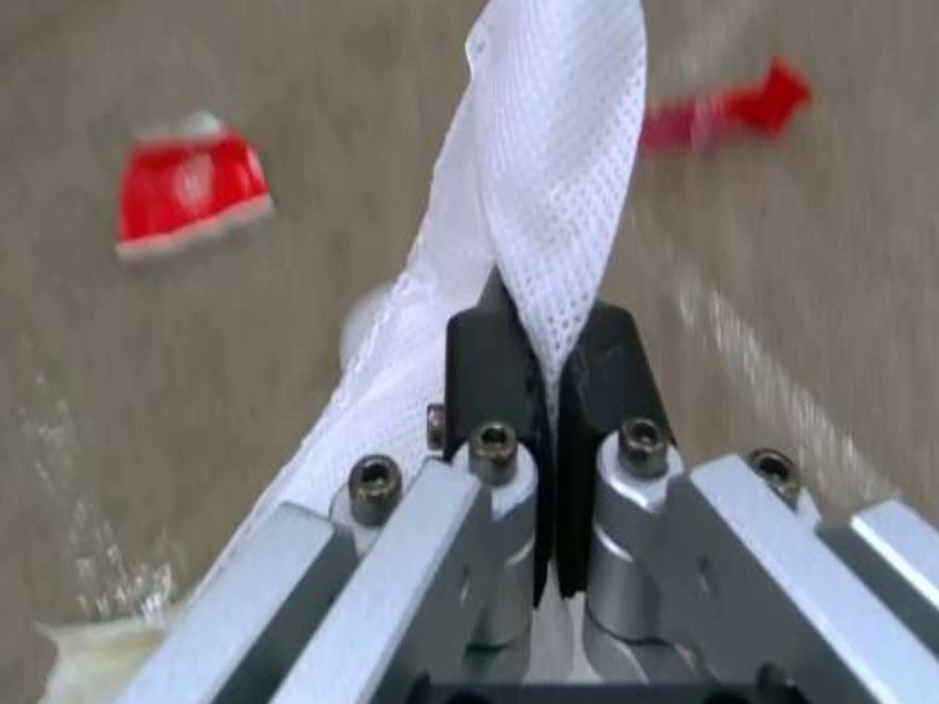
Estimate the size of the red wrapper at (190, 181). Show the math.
True size ≈ 15.8 cm
Edges: (119, 207), (256, 158)
Apparent size = sqrt((256 - 119)^2 + (207 - 158)^2) = 145 px
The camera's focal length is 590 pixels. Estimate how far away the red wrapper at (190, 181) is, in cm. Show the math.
Depth = focal length * true size / apparent size = 590 * 15.8 / 145 = 64.3 cm
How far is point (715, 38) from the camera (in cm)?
72.1
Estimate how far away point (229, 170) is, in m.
0.67
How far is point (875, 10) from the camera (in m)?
0.72
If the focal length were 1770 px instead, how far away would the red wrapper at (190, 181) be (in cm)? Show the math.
Depth = focal length * true size / apparent size = 1770 * 15.8 / 145 = 192.9 cm
